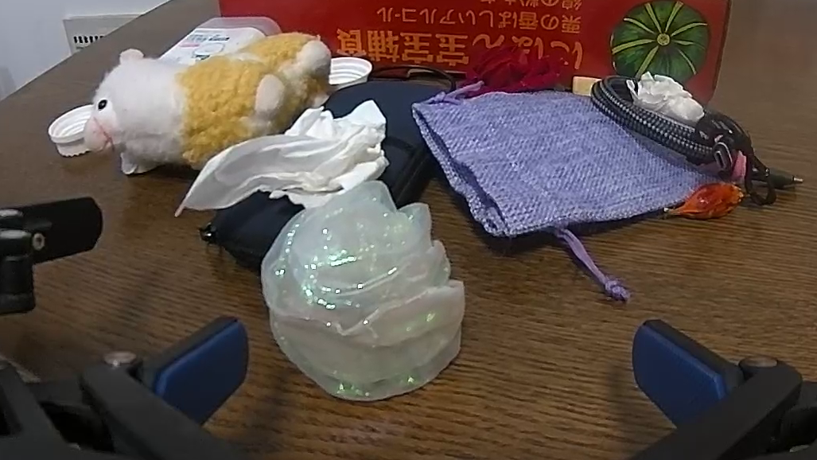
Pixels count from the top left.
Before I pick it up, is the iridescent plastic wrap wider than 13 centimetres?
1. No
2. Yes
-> 1
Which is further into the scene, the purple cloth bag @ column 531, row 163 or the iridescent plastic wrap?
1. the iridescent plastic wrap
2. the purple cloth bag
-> 2
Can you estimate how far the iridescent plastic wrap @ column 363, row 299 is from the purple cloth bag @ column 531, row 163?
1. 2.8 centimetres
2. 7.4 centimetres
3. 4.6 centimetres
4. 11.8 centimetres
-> 4
